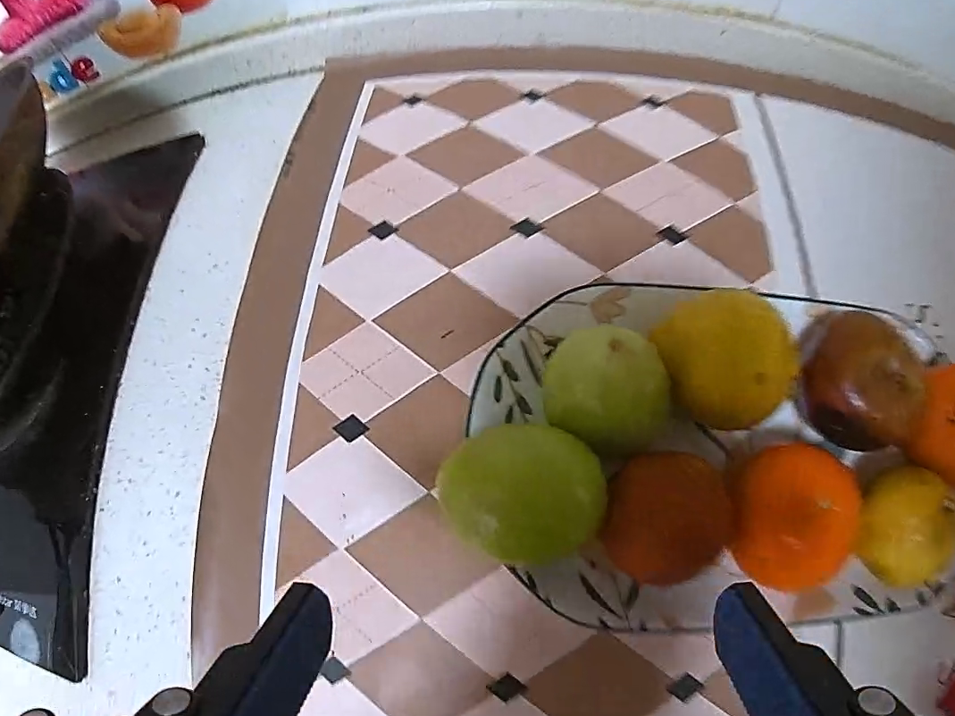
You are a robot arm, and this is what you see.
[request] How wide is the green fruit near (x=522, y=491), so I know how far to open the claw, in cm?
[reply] Best guess: 5.8 cm.
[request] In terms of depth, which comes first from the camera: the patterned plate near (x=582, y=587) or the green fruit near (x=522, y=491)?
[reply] It looks like the green fruit is nearer.
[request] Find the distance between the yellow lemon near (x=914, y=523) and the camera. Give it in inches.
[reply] It's 7.3 in away.
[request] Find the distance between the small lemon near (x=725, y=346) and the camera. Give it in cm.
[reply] It's roughly 20.3 cm from the lens.
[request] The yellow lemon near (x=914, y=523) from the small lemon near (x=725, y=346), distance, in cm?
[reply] They're about 11.4 cm apart.
